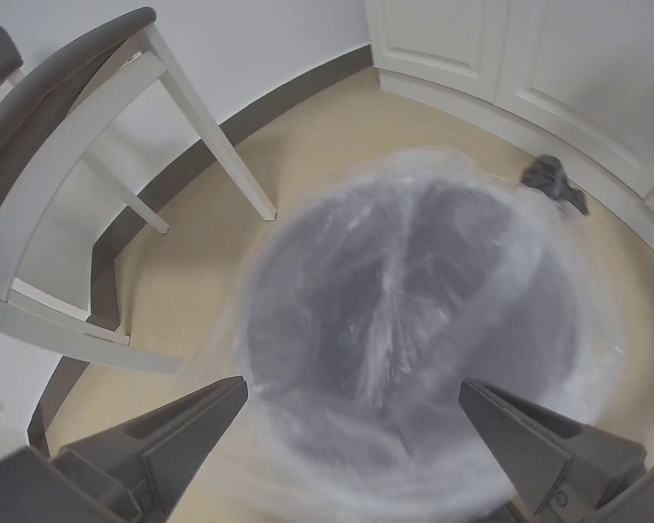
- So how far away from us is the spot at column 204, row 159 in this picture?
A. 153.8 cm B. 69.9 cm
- B
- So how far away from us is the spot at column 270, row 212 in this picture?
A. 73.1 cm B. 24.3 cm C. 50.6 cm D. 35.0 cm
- C
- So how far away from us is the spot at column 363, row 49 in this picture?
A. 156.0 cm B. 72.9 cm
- B
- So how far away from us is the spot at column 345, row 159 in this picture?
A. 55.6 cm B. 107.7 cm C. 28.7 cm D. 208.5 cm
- A
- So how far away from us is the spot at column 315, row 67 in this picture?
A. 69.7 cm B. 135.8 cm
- A
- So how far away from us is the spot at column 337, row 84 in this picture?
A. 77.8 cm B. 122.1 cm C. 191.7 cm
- A
